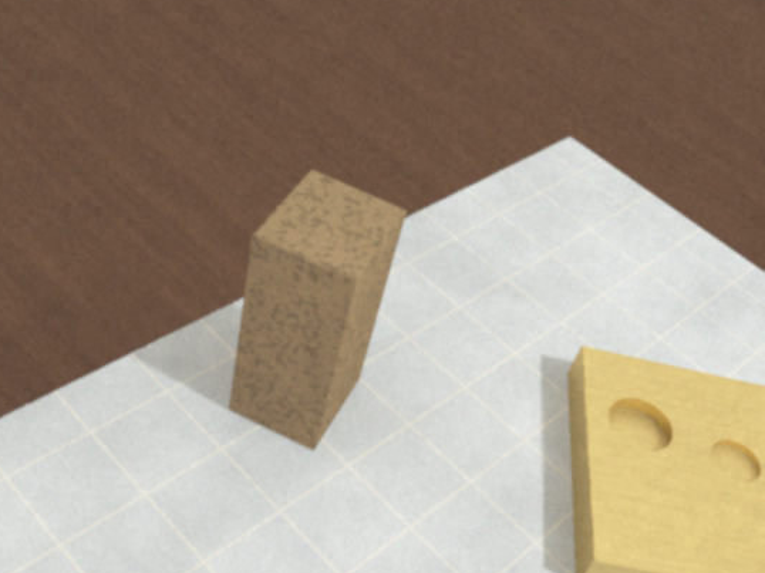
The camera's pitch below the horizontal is 42°.
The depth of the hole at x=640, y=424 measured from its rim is 6 mm.
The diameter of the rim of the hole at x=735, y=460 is 23 mm.
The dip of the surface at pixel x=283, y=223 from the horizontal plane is 0°.
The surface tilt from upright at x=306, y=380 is 0°.
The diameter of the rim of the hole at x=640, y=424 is 30 mm.
